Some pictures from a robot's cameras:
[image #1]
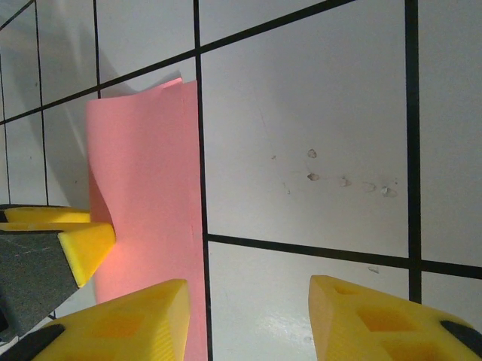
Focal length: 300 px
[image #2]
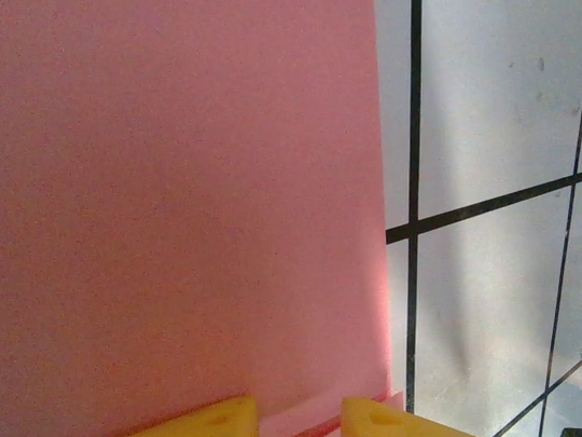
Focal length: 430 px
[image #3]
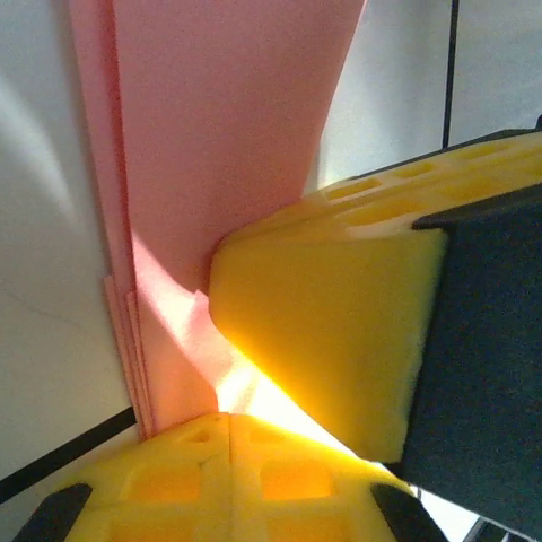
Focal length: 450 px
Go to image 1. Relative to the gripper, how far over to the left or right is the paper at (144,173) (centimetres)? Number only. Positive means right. -6.4
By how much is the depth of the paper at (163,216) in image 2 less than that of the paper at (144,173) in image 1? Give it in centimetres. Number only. 11.8
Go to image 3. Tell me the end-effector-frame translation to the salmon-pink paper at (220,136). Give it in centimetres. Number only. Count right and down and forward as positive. (-0.1, -6.0, 0.9)
